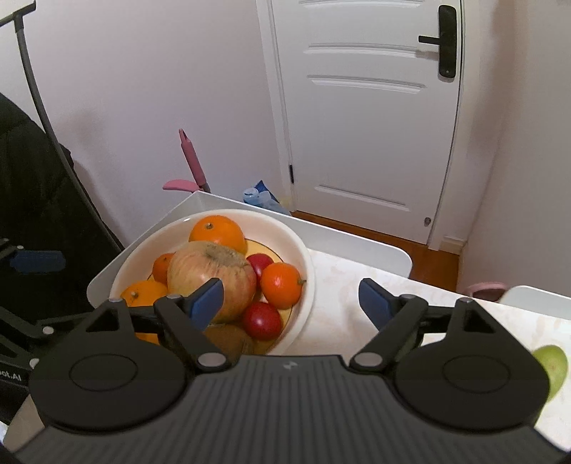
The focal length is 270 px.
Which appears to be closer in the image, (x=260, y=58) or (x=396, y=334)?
(x=396, y=334)

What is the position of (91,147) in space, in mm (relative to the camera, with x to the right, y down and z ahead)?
(-526, -199, 548)

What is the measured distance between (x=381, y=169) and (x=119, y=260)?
3.614 feet

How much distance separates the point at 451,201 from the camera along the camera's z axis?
1025 mm

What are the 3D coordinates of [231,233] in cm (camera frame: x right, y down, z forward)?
(-5.7, 1.1, 25.9)

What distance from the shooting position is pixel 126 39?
0.51m

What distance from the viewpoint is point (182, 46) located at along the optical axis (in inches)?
26.71

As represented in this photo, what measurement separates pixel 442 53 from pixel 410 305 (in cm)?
98.5

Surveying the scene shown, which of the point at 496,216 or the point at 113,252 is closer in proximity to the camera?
the point at 113,252

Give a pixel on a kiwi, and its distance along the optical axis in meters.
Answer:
(228,341), 0.169 meters

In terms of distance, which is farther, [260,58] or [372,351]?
[260,58]

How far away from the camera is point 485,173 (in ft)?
2.83

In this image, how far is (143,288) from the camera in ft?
0.64

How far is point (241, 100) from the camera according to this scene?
3.324 ft

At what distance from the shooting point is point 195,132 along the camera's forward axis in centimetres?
86.5

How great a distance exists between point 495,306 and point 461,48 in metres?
0.90

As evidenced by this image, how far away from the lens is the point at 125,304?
3.13 inches

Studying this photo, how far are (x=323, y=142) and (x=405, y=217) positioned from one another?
0.54 metres
